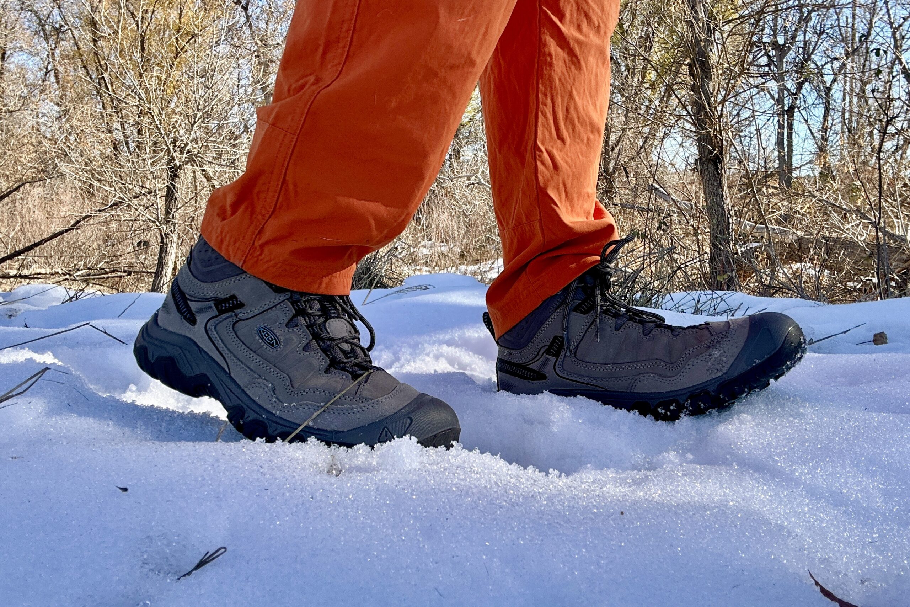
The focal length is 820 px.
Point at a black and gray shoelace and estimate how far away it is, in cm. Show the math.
Location: (611, 299)
Endpoints: (595, 266), (645, 334)
Size in the image = √((645 − 595)² + (334 − 266)²) = 84 px
Physical size ≈ 8.8 cm
Distance = focal length × physical size / size in the image = 820 × 8.8 / 84 = 85.9 cm
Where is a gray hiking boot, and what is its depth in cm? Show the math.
Location: (280, 361)
Endpoints: (160, 309), (458, 438)
Size in the image = √((458 − 160)² + (438 − 309)²) = 325 px
Physical size ≈ 28.7 cm
Distance = focal length × physical size / size in the image = 820 × 28.7 / 325 = 72.4 cm
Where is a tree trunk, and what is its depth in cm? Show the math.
Location: (167, 234)
Endpoints: (162, 292), (175, 162)
Size in the image = √((175 − 162)² + (292 − 162)²) = 131 px
Physical size ≈ 77.5 cm
Distance = focal length × physical size / size in the image = 820 × 77.5 / 131 = 485.1 cm
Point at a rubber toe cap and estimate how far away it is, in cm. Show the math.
Location: (770, 341)
Endpoints: (730, 369), (798, 325)
Size in the image = √((798 − 730)² + (369 − 325)²) = 81 px
Physical size ≈ 7.7 cm
Distance = focal length × physical size / size in the image = 820 × 7.7 / 81 = 78.0 cm
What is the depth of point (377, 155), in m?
0.672
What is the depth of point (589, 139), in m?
0.865
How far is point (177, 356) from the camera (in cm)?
75.1
